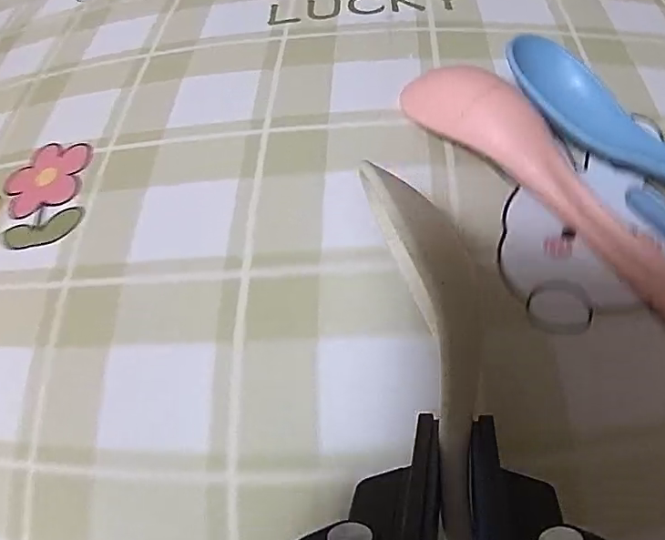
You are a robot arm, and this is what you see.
What's the z-distance of the pink spoon located at x=548, y=191 from the camera (cm)? A rough figure will do. Just the number. Answer: 16
How much distance separates the camera from the beige spoon located at x=430, y=264 (cm)? A rough figure will do. Just the number. Answer: 14
How far does the camera sit from the checked tablecloth located at x=111, y=246 (cm)? A rough figure will do. Just the number. Answer: 18
I need to know: is the point at x=396, y=69 nearer the camera than the point at x=330, y=412 is? Answer yes or no. Answer: no
I need to know: is the point at x=484, y=92 over 11 centimetres from the camera? Answer yes or no. Answer: yes
Please determine whether the point at x=506, y=8 is closer to the camera than the point at x=172, y=258. Answer yes or no. Answer: no
